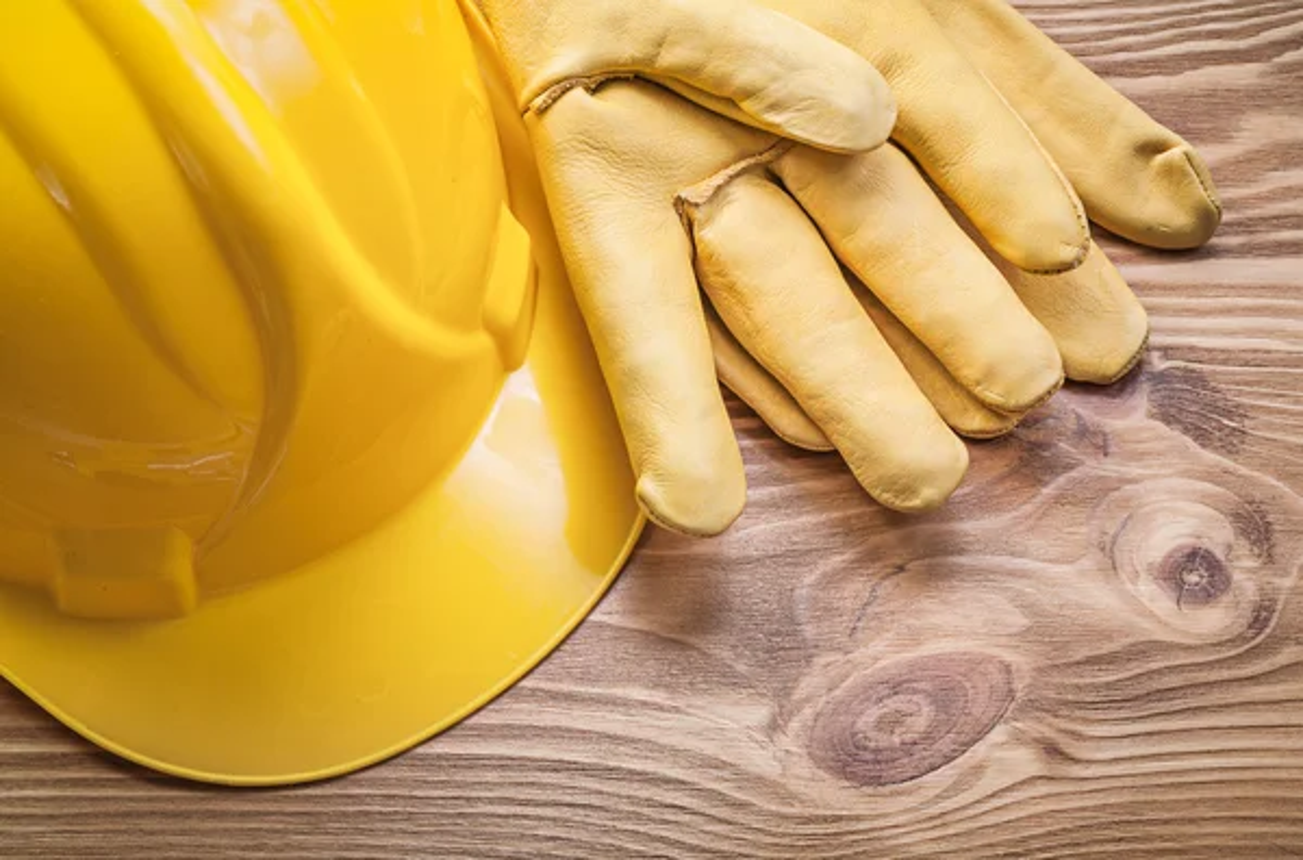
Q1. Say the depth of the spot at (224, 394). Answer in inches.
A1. 15.2 in

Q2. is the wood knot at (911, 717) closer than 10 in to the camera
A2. no

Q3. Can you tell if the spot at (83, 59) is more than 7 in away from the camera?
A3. yes

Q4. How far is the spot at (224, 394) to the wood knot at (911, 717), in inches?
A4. 7.2 in

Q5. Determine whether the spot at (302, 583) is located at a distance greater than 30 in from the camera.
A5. no

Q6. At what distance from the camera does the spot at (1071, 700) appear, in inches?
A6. 18.2 in

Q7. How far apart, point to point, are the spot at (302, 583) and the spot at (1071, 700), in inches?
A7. 7.3 in

